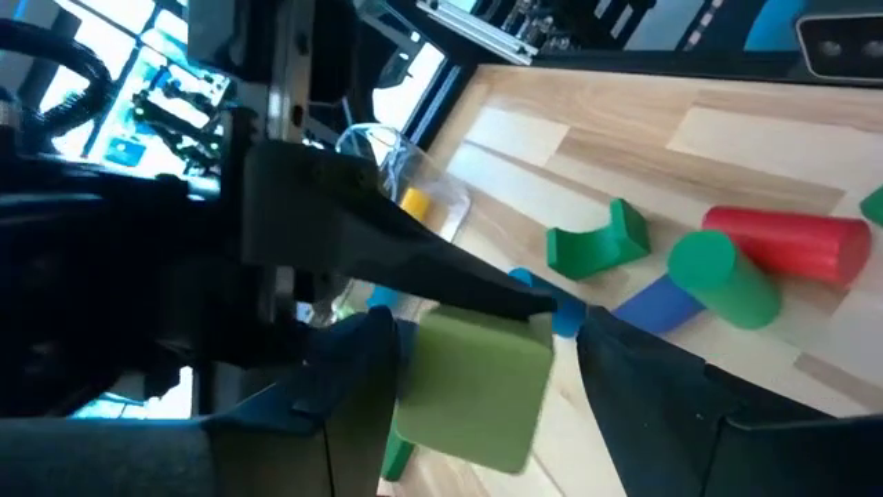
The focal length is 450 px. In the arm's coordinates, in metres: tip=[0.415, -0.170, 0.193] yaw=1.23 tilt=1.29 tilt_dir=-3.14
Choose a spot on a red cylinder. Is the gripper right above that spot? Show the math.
Red cylinder: pixel (805, 246)
Going straight down, the gripper lands at: (487, 330)
Error right in the image ≈ 0.061 m
Error up in the image ≈ 0.078 m
Image right, in the arm's axes = (cos(yaw), sin(yaw)) = (cos(1.23), sin(1.23)) = (0.334, 0.942)
Image up, in the arm's axes = (-sin(yaw), cos(yaw)) = (-0.942, 0.334)
Move = error right × image right + error up × image up = 0.061 × (0.334, 0.942) + 0.078 × (-0.942, 0.334) = (-0.053, 0.084) m
New position = tip + move = (0.415, -0.170) + (-0.053, 0.084) = (0.362, -0.086) m
Distance to move = √((-0.053)² + 0.084²) = 0.099 m
Lined up (within 0.02 m)? 0.099 ≥ 0.02, so no
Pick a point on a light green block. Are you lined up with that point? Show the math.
Light green block: pixel (467, 413)
Going straight down, the gripper lands at: (487, 330)
Error right in the image ≈ -0.006 m
Error up in the image ≈ -0.020 m
Image right, in the arm's axes = (cos(yaw), sin(yaw)) = (cos(1.23), sin(1.23)) = (0.334, 0.942)
Image up, in the arm's axes = (-sin(yaw), cos(yaw)) = (-0.942, 0.334)
Move = error right × image right + error up × image up = -0.006 × (0.334, 0.942) + (-0.020) × (-0.942, 0.334) = (0.017, -0.012) m
New position = tip + move = (0.415, -0.170) + (0.017, -0.012) = (0.432, -0.182) m
Distance to move = √(0.017² + (-0.012)²) = 0.021 m
Lined up (within 0.02 m)? 0.021 ≥ 0.02, so no
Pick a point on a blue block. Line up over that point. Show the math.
Blue block: pixel (664, 305)
Going straight down, the gripper lands at: (487, 330)
Error right in the image ≈ -0.009 m (as if seen from straight overhead; perspective puts the point's pixel right of the landing spot)
Error up in the image ≈ 0.090 m
Image right, in the arm's axes = (cos(yaw), sin(yaw)) = (cos(1.23), sin(1.23)) = (0.334, 0.942)
Image up, in the arm's axes = (-sin(yaw), cos(yaw)) = (-0.942, 0.334)
Move = error right × image right + error up × image up = -0.009 × (0.334, 0.942) + 0.090 × (-0.942, 0.334) = (-0.088, 0.022) m
New position = tip + move = (0.415, -0.170) + (-0.088, 0.022) = (0.327, -0.148) m
Distance to move = √((-0.088)² + 0.022²) = 0.091 m
Lined up already (within 0.02 m)? 0.091 ≥ 0.02, so no
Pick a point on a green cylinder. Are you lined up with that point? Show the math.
Green cylinder: pixel (712, 269)
Going straight down, the gripper lands at: (487, 330)
Error right in the image ≈ 0.030 m
Error up in the image ≈ 0.066 m
Image right, in the arm's axes = (cos(yaw), sin(yaw)) = (cos(1.23), sin(1.23)) = (0.334, 0.942)
Image up, in the arm's axes = (-sin(yaw), cos(yaw)) = (-0.942, 0.334)
Move = error right × image right + error up × image up = 0.030 × (0.334, 0.942) + 0.066 × (-0.942, 0.334) = (-0.052, 0.050) m
New position = tip + move = (0.415, -0.170) + (-0.052, 0.050) = (0.363, -0.120) m
Distance to move = √((-0.052)² + 0.050²) = 0.072 m
Lined up (within 0.02 m)? 0.072 ≥ 0.02, so no
